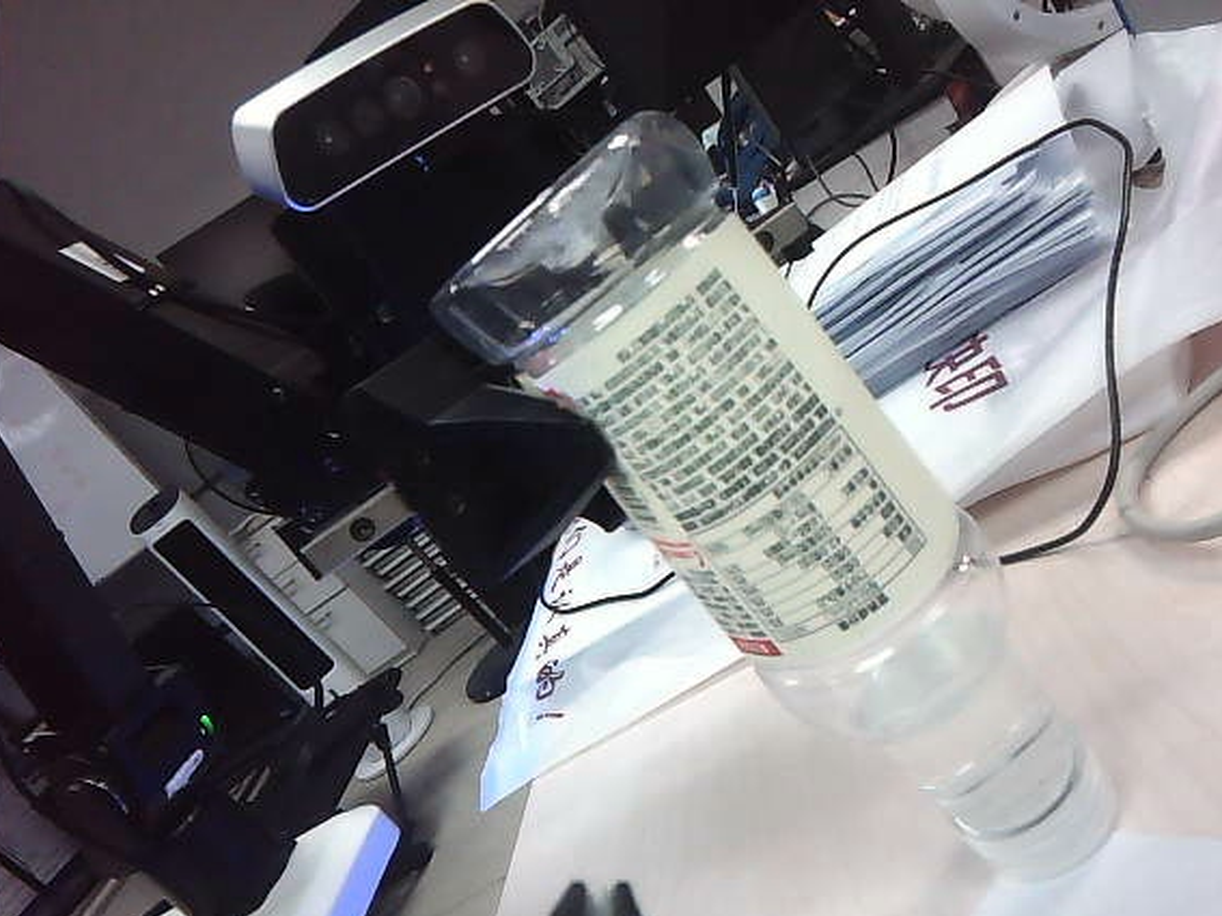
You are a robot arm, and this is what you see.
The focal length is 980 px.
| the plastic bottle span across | 5.3 cm |
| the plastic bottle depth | 17.5 cm |
